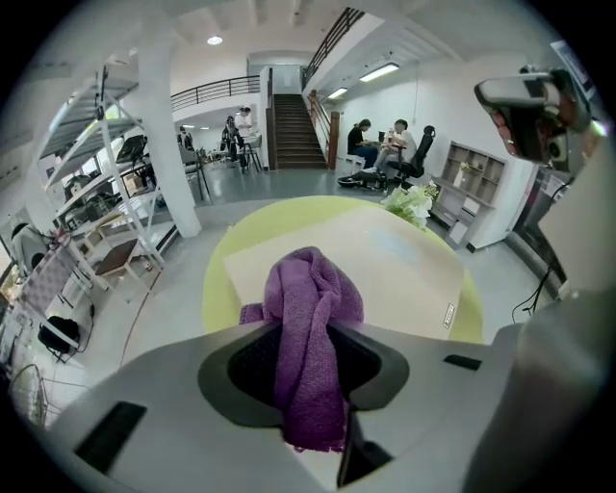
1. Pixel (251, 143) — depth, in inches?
95.1
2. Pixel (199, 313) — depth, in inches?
32.7
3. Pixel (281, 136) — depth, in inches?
127.1
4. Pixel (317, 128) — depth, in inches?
135.5
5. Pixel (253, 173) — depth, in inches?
104.5
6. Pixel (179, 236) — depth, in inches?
57.2
